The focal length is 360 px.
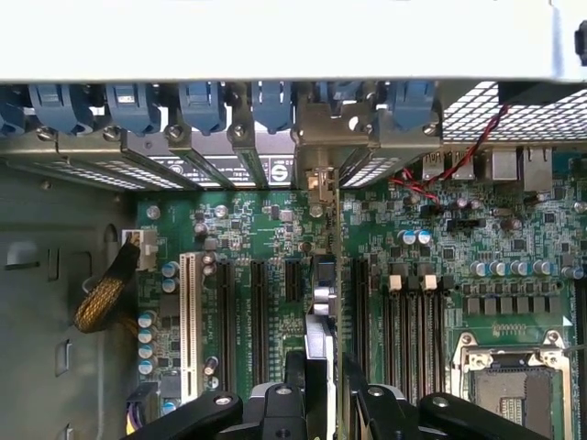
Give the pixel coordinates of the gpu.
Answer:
[322, 302]

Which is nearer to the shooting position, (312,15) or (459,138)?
(312,15)

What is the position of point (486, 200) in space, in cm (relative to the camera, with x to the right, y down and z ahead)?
(12.2, -1.5, 22.7)

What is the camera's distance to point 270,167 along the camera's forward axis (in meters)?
0.22

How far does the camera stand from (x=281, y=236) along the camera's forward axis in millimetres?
224

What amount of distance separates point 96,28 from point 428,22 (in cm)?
6.7

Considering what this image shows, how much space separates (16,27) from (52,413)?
0.15m

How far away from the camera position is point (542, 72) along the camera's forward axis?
0.07m

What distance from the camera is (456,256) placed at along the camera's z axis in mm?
226

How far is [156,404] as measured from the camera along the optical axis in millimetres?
213

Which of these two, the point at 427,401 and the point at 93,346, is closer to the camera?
the point at 427,401

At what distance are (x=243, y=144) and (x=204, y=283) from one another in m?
0.13

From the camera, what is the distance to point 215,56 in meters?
0.07

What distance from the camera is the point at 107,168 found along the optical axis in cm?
14.0

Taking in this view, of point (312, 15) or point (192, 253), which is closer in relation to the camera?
point (312, 15)

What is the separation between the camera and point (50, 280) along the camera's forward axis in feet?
0.50

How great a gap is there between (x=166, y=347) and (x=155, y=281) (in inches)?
1.60

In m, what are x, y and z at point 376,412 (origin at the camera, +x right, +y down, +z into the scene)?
(0.020, 0.046, 0.087)

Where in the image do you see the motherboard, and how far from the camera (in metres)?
(440, 237), 0.226 metres
